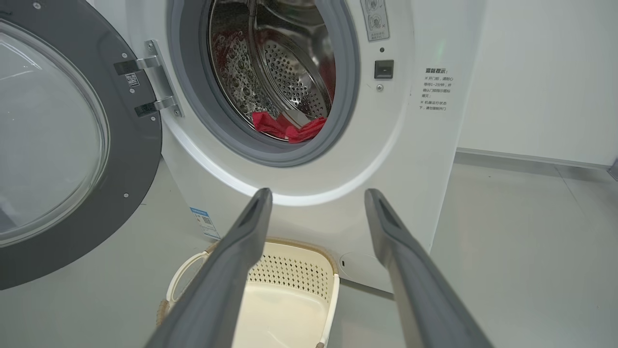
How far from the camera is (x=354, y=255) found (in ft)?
1.552

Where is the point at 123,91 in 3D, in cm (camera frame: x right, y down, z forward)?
(-30.1, -16.4, 37.2)

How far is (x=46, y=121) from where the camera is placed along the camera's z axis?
0.306 metres

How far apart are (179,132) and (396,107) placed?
0.420 m

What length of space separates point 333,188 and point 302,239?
0.152 m

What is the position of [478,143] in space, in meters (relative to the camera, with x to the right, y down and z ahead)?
(0.595, -0.171, 0.805)

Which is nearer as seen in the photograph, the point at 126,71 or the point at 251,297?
the point at 126,71

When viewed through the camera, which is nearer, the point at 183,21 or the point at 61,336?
the point at 183,21

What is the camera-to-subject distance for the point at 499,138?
0.769 m

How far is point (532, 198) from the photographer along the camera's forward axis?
710 millimetres

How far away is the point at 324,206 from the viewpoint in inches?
16.68

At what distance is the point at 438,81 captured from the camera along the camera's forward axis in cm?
25.4

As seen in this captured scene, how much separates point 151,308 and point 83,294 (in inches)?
8.81

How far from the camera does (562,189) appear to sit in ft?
2.395

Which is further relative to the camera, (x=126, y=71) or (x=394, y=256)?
(x=126, y=71)

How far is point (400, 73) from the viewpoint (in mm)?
276

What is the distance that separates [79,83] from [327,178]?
1.299 ft
